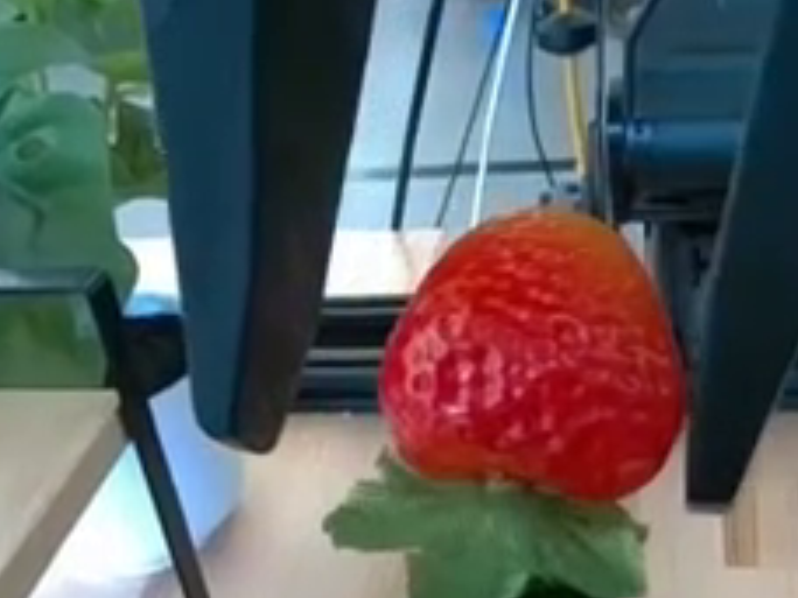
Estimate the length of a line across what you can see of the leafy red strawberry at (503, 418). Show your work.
Actual size ≈ 2.5 cm
Opposite edges: (383, 378), (658, 471)
Apparent size = √((658 - 383)² + (471 - 378)²) = 290 px
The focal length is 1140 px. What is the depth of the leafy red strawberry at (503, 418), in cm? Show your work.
Distance = focal length × actual size / apparent size = 1140 × 2.5 / 290 = 9.8 cm
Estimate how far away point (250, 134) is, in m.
0.10
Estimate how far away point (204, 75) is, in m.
0.10
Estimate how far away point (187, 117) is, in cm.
10.1
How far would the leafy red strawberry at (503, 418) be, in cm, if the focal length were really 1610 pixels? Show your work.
Distance = focal length × actual size / apparent size = 1610 × 2.5 / 290 = 13.9 cm
